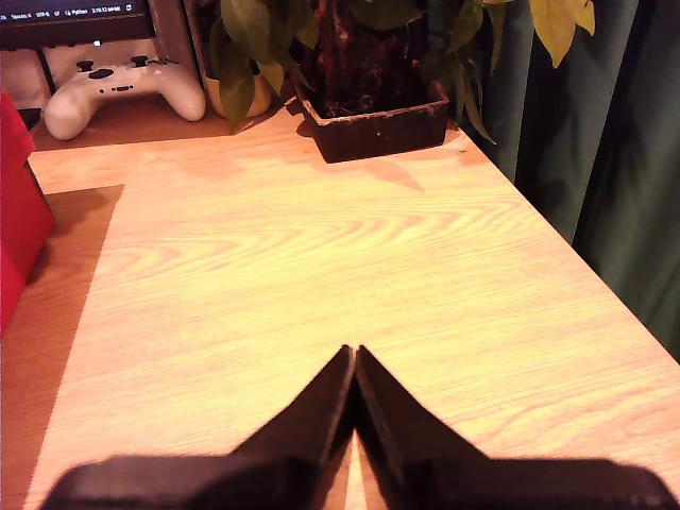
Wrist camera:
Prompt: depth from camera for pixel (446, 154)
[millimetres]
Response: 437

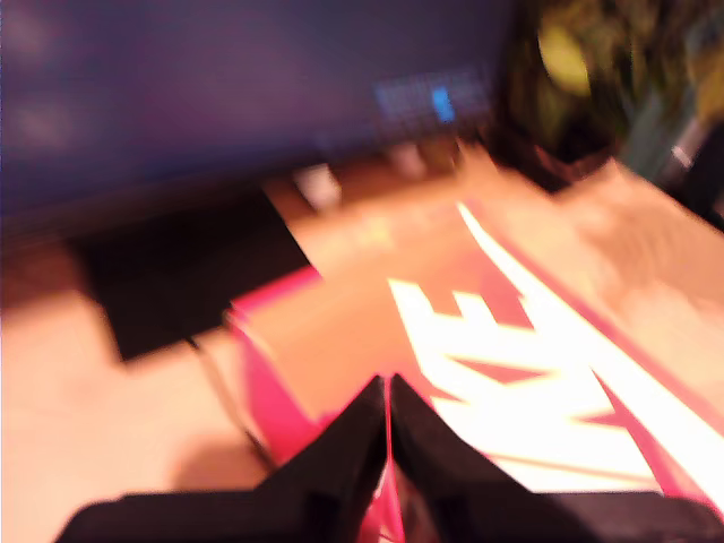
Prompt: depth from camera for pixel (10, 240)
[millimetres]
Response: 312

